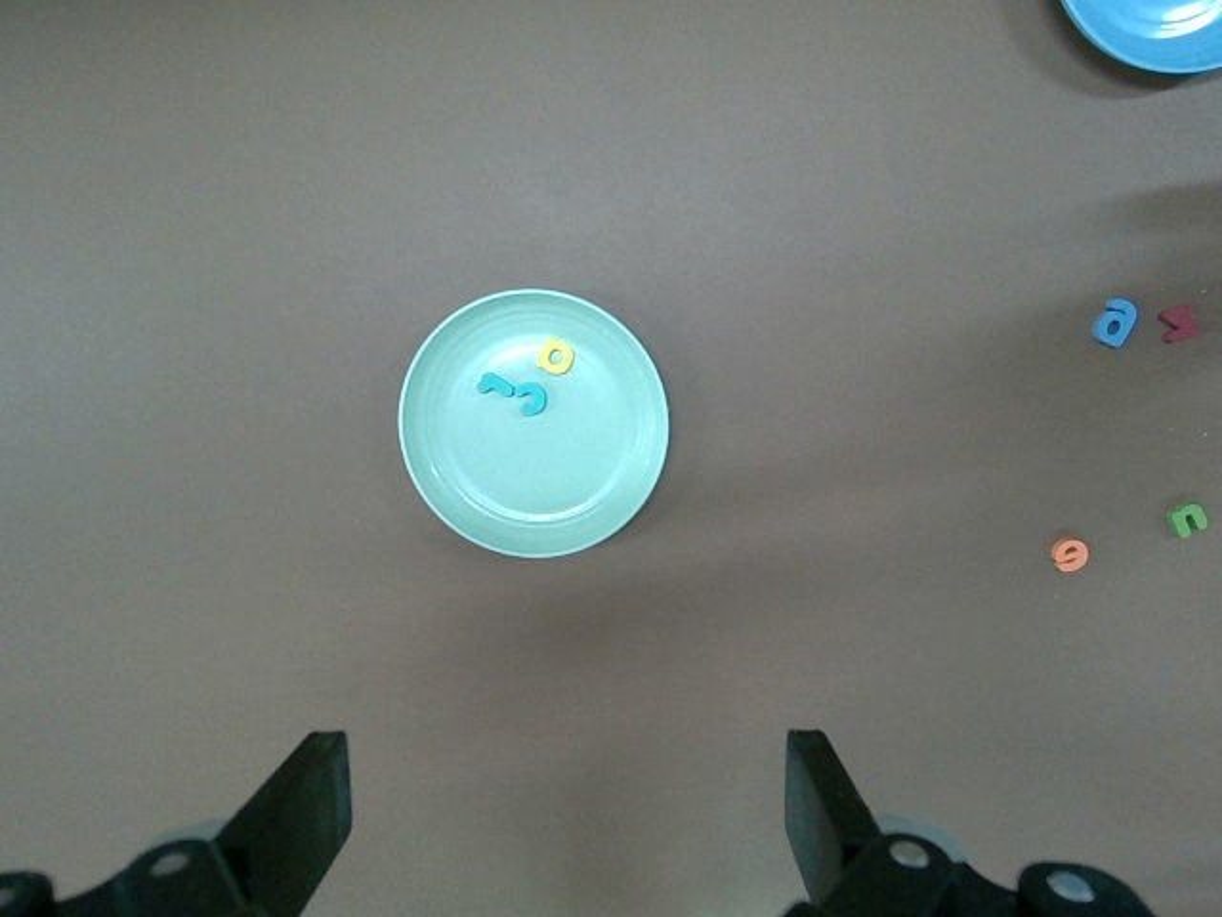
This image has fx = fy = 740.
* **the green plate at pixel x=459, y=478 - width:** 199 mm
